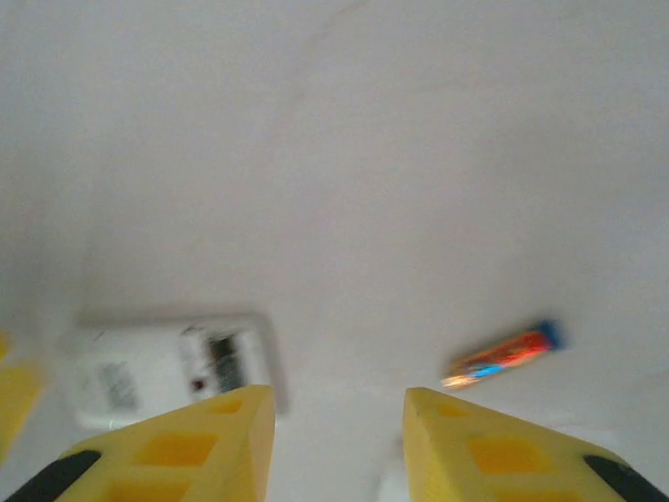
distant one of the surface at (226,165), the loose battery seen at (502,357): The surface at (226,165)
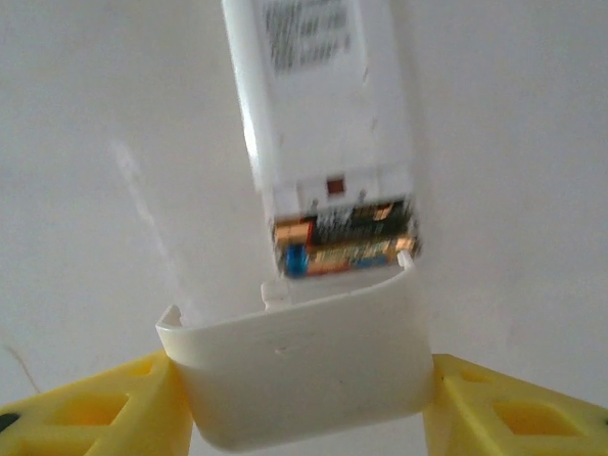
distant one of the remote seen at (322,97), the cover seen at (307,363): The remote
